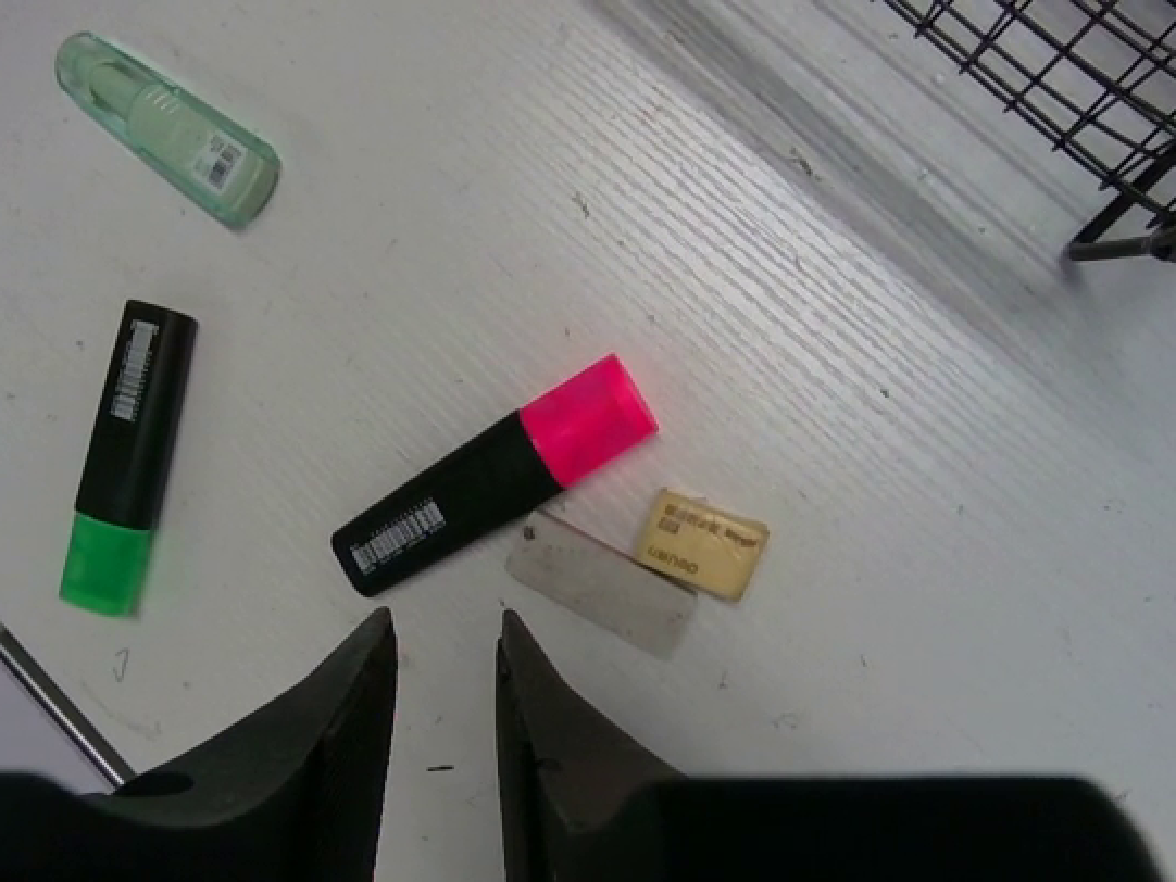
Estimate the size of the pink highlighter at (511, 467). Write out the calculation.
Physical size ~ 10.4 cm
Edges: (345, 567), (637, 392)
Apparent size = sqrt((637 - 345)**2 + (567 - 392)**2) = 340 px
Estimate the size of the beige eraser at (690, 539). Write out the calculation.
Physical size ~ 3.2 cm
Edges: (646, 522), (755, 565)
Apparent size = sqrt((755 - 646)**2 + (565 - 522)**2) = 117 px
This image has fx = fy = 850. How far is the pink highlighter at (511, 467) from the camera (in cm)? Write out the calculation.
Distance from the camera = focal length * physical size / apparent size = 850 * 10.4 / 340 = 26.0 cm
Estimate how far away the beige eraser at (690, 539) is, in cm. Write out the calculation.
Distance from the camera = focal length * physical size / apparent size = 850 * 3.2 / 117 = 23.2 cm
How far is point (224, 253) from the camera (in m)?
0.278
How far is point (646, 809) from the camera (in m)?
0.040
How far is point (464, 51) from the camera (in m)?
0.252
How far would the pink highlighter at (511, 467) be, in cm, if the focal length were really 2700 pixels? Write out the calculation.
Distance from the camera = focal length * physical size / apparent size = 2700 * 10.4 / 340 = 82.6 cm
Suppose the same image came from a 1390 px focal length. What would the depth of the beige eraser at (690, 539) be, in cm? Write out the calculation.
Distance from the camera = focal length * physical size / apparent size = 1390 * 3.2 / 117 = 38.0 cm
